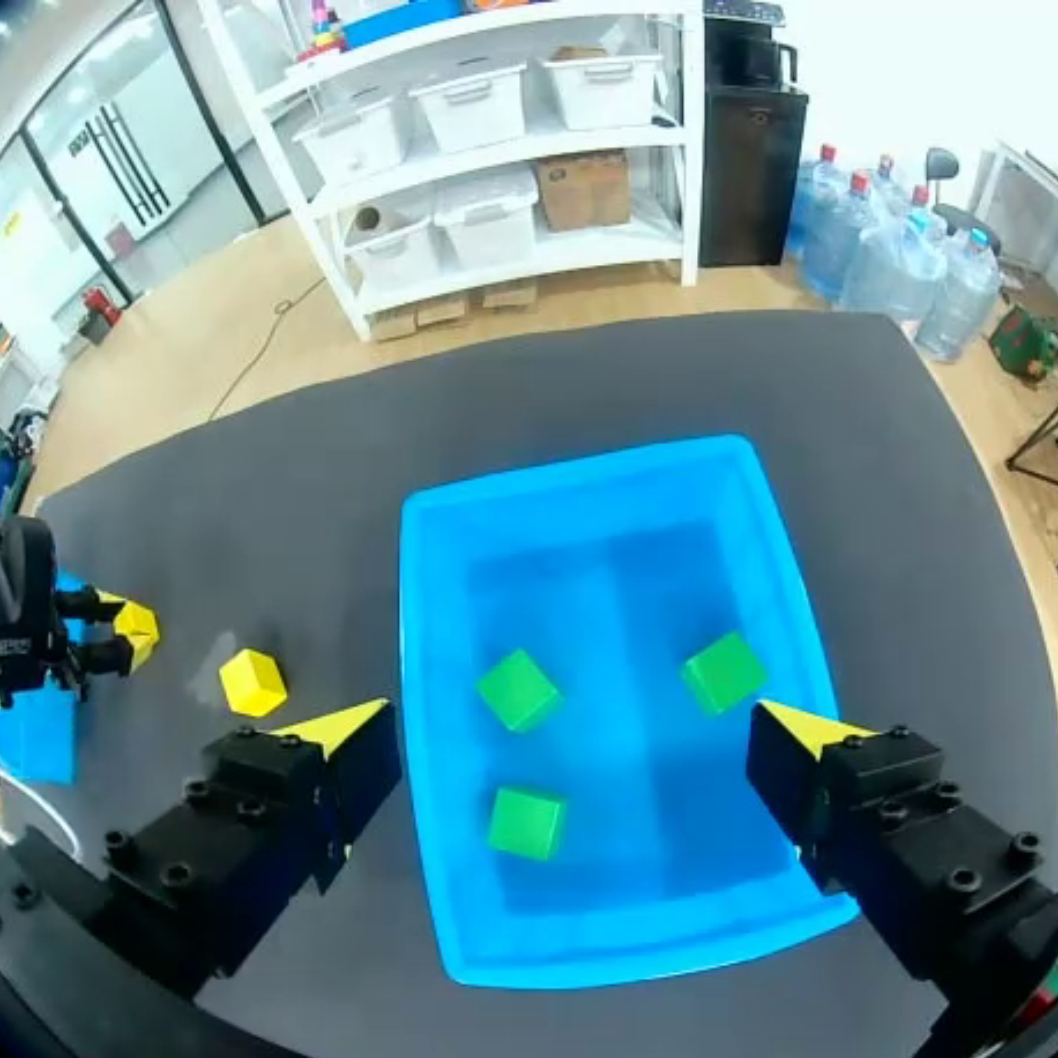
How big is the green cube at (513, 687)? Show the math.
Real span ~ 3.4 cm
Endpoints: (495, 665), (541, 720)
Span in the image = sqrt((541 - 495)**2 + (720 - 665)**2) = 72 px
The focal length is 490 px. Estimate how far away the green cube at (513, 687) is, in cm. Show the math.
Depth = focal length * real span / span in the image = 490 * 3.4 / 72 = 23.1 cm
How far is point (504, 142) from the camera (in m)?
0.943
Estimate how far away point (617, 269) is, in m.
1.465
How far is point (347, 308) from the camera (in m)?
1.312
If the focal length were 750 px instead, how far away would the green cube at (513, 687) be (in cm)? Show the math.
Depth = focal length * real span / span in the image = 750 * 3.4 / 72 = 35.4 cm
